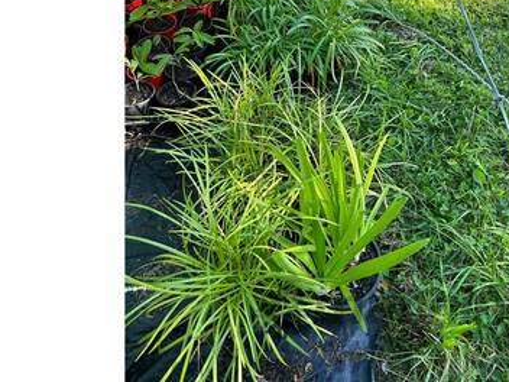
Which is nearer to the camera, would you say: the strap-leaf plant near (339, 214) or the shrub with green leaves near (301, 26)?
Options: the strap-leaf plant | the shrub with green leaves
the strap-leaf plant
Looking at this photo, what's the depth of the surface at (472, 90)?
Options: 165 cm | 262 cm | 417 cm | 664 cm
417 cm
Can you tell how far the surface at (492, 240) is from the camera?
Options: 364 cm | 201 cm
364 cm
